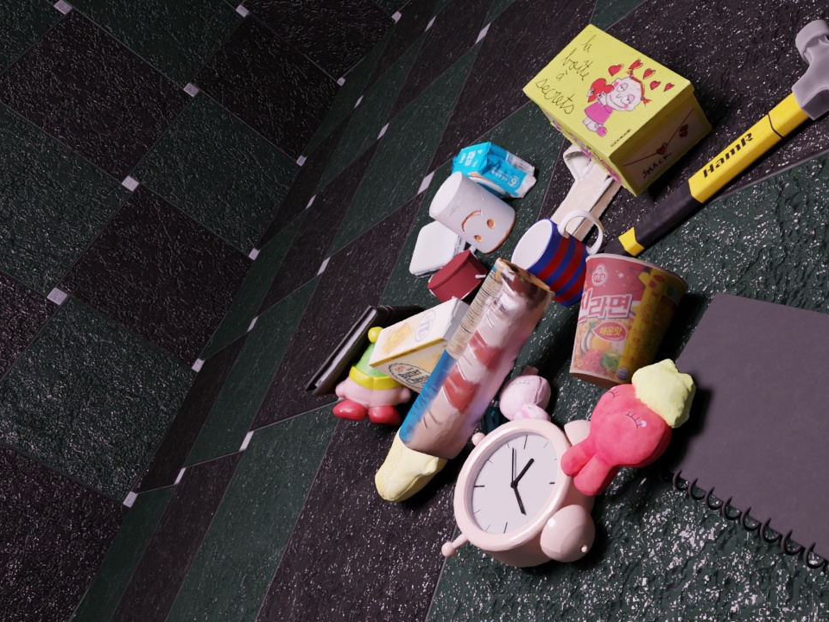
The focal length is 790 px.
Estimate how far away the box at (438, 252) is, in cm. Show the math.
Endpoints: (409, 272), (457, 234)
True size ≈ 10.2 cm
Apparent size = √((457 − 409)² + (272 − 234)²) = 61 px
Distance = focal length × true size / apparent size = 790 × 10.2 / 61 = 132.1 cm
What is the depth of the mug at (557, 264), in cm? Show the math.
Endpoints: (589, 212), (555, 301)
True size ≈ 11.1 cm
Apparent size = √((589 − 555)² + (301 − 212)²) = 95 px
Distance = focal length × true size / apparent size = 790 × 11.1 / 95 = 92.3 cm
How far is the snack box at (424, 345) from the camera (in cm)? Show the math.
Endpoints: (455, 297), (403, 385)
True size ≈ 13.2 cm
Apparent size = √((455 − 403)² + (385 − 297)²) = 102 px
Distance = focal length × true size / apparent size = 790 × 13.2 / 102 = 102.2 cm
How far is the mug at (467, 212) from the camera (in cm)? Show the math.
Endpoints: (438, 189), (507, 237)
True size ≈ 12.7 cm
Apparent size = √((507 − 438)² + (237 − 189)²) = 84 px
Distance = focal length × true size / apparent size = 790 × 12.7 / 84 = 119.4 cm
